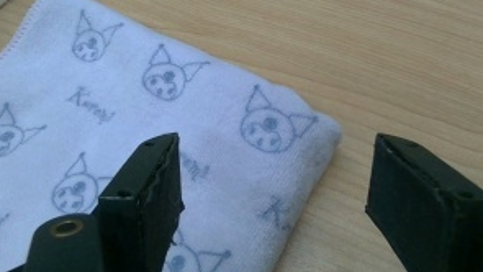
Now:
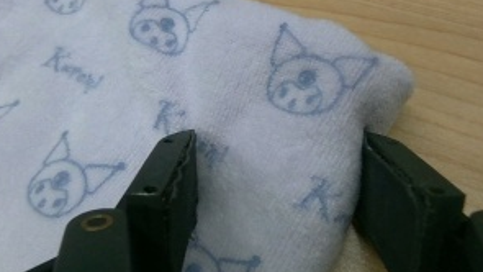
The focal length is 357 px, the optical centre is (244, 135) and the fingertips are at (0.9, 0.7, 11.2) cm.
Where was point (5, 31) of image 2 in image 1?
[39, 71]
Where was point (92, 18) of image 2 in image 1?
[109, 67]
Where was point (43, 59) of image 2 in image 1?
[67, 95]
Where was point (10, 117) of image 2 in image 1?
[38, 137]
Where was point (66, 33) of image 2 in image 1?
[87, 76]
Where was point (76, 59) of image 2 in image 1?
[94, 97]
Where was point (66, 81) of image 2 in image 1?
[85, 113]
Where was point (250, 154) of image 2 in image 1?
[227, 176]
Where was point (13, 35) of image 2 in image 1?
[45, 74]
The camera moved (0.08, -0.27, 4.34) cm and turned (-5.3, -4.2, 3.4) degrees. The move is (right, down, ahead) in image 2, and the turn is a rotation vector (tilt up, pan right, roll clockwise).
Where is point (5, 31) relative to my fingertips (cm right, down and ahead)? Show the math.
Same point in image 1: (39, 71)
Lens distortion: small
Without the rotation = (39, 71) rotated by (5.3, 4.2, -3.4) degrees = (65, 51)
Disparity in x = 65 - 5 = 60 px
Pixels from centre = 65 - 244 = -179 px
Depth = (focal length × move right - pixels from centre × move ahead) / disparity = (357 × 0.08 - (-179) × 4.34) / 60 = (28.56 - (-776.86)) / 60 = 805.42 / 60 = 13.4 cm
Right of the camera = (x - centre x) × depth / focal length = (5 - 244) × 13.4 / 357 = -9.0 cm
Down from the camera = (y - centre y) × depth / focal length = (31 - 135) × 13.4 / 357 = -3.9 cm
From the fingertips = (right, down, depth) - fingertips = (-9.0, -3.9, 13.4) - (0.9, 0.7, 11.2) = (-9.9, -4.6, 2.2) cm
Would closing now pinch that exact spot? no
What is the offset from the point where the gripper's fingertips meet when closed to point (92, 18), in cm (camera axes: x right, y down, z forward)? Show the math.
Same point in image 1: (109, 67)
Lens distortion: small
Without the rotation = (109, 67) rotated by (5.3, 4.2, -3.4) degrees = (131, 42)
Disparity in x = 131 - 92 = 39 px
Pixels from centre = 131 - 244 = -113 px
Depth = (focal length × move right - pixels from centre × move ahead) / disparity = (357 × 0.08 - (-113) × 4.34) / 39 = (28.56 - (-490.42)) / 39 = 518.98 / 39 = 13.3 cm
Right of the camera = (x - centre x) × depth / focal length = (92 - 244) × 13.3 / 357 = -5.7 cm
Down from the camera = (y - centre y) × depth / focal length = (18 - 135) × 13.3 / 357 = -4.4 cm
From the fingertips = (right, down, depth) - fingertips = (-5.7, -4.4, 13.3) - (0.9, 0.7, 11.2) = (-6.6, -5.1, 2.1) cm
Would closing now pinch that exact spot? no
